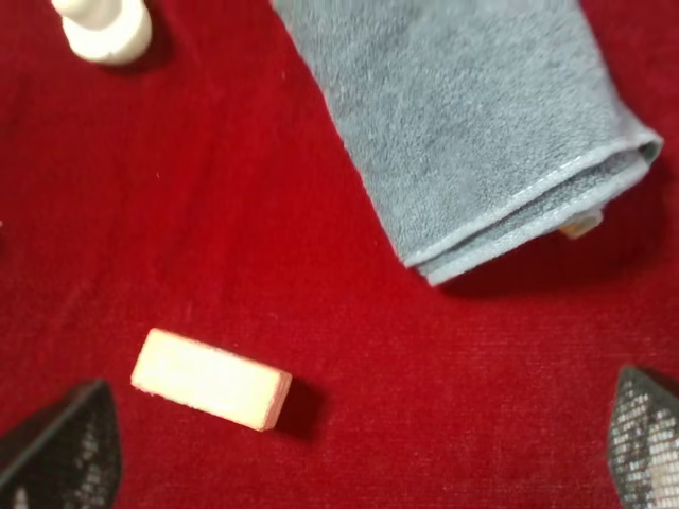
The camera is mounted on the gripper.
Estimate how far from the lens pixel (142, 28) is. Answer: That's 13.6 inches.
How far is pixel (196, 87) from where the picture was taken? Answer: I'd estimate 14.0 inches.
what is distance of pixel (295, 323) to the camera Answer: Somewhere near 12.9 inches.
Say whether pixel (194, 147) is located less than 30 inches from the camera that shot this. Answer: yes
